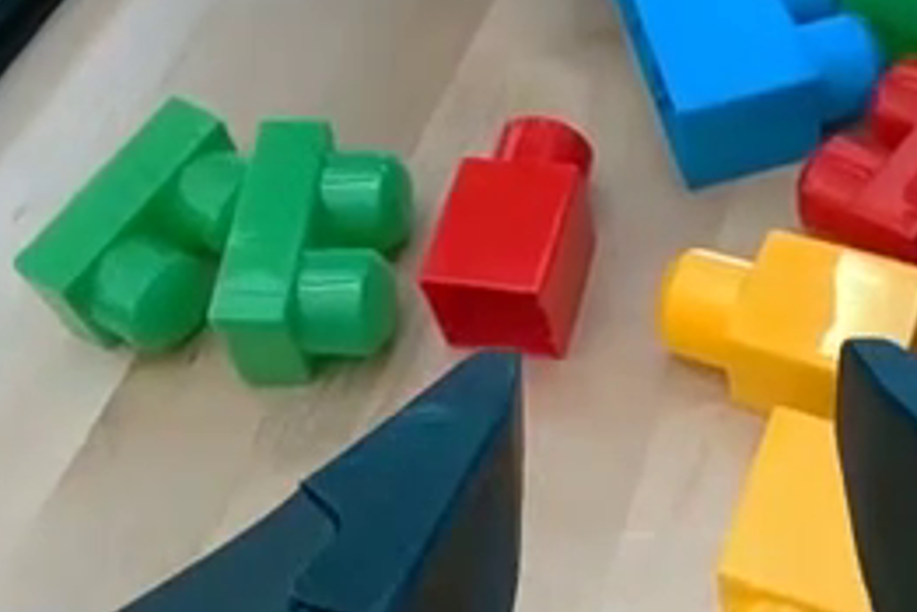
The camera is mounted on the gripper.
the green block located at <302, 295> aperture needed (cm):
4.2
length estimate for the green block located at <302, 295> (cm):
6.2
